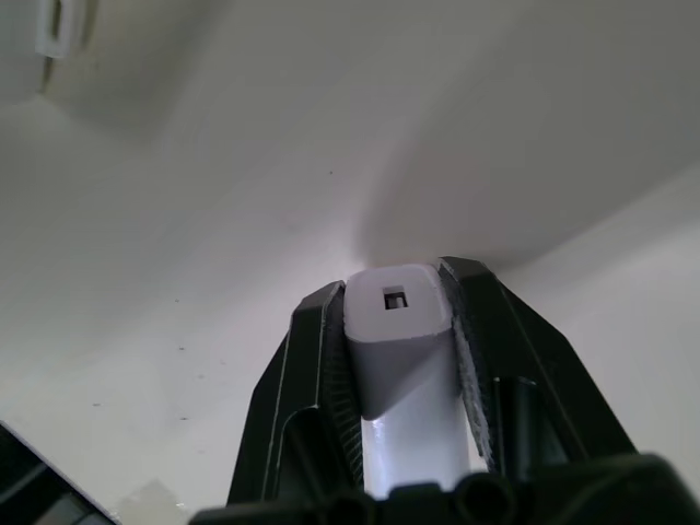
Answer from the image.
**Question:** How much distance separates the camera from the white charger at (399, 340)?
[A] 14 inches
[B] 3 inches
[C] 7 inches
[D] 30 inches
**Answer:** [B]

**Question:** Is the spot at (461, 413) more than 2 inches from where the picture was taken?
[A] No
[B] Yes
**Answer:** [B]

**Question:** What distance separates the spot at (315, 207) from the camera?
[A] 4 inches
[B] 2 inches
**Answer:** [A]

**Question:** How far away from the viewer does the spot at (439, 154) sit?
[A] 6 inches
[B] 4 inches
**Answer:** [B]

**Question:** The spot at (602, 302) — depth?
[A] 4 inches
[B] 6 inches
**Answer:** [A]

**Question:** What's the distance from my viewpoint to the spot at (346, 271)?
[A] 9 inches
[B] 4 inches
[C] 1 inch
[D] 2 inches
**Answer:** [B]

**Question:** The spot at (606, 282) is how far from the camera?
[A] 4 inches
[B] 2 inches
[C] 7 inches
**Answer:** [A]

